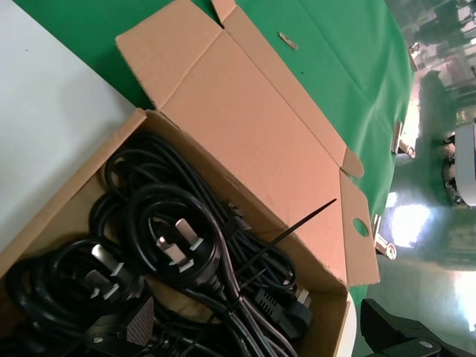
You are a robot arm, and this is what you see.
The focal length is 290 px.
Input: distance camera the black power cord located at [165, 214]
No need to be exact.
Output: About 19cm
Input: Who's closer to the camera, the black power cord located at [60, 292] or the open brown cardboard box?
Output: The black power cord
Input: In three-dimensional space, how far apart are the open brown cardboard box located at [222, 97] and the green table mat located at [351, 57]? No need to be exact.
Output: About 34cm
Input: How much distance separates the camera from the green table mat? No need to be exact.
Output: About 48cm
